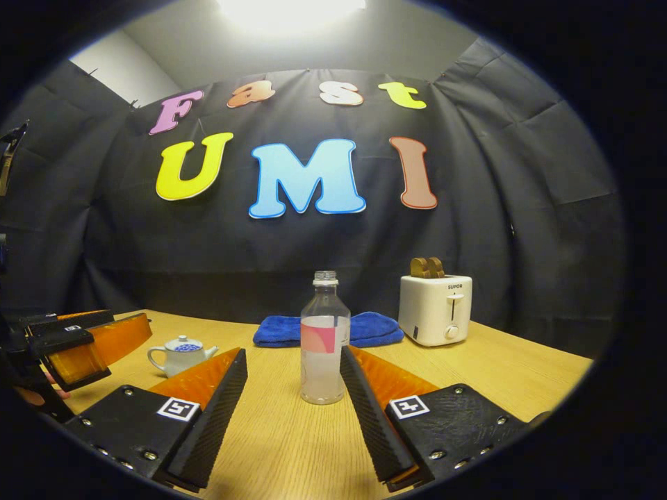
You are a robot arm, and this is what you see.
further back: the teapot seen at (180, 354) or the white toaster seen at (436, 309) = The white toaster
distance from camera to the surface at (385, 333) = 430 millimeters
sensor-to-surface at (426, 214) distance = 646 millimeters
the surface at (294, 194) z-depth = 604 millimeters
